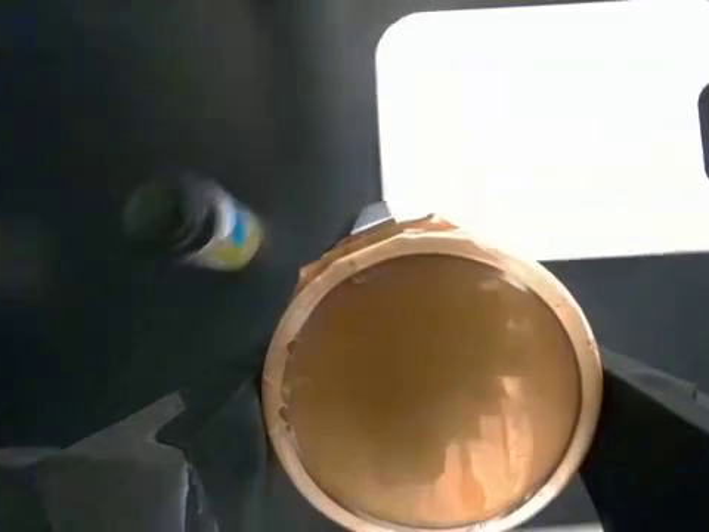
Measure the straight-line distance from the tan lid at pixel (430,392) to the white bin at pixel (562,133).
Answer: 30.2 cm.
How far is it from pixel (281,231) over to pixel (480,226)?
Answer: 13.9 cm.
Is the tan lid at pixel (430,392) located more distant from the camera compared to the white bin at pixel (562,133)? True or false?
Answer: False.
How much farther from the viewer is pixel (352,192) than pixel (640,466)?
Answer: 27.2 cm.
How far from the camera would you say pixel (217,339) is?
Answer: 34.0 cm.
How far away does pixel (281,231) sit from the point where this was shot?
Answer: 34.6 cm.
What depth does the camera see pixel (572,432) at?
Answer: 8.0 cm.
Estimate how far from the lens pixel (480,226) is.
Answer: 32.4 cm.
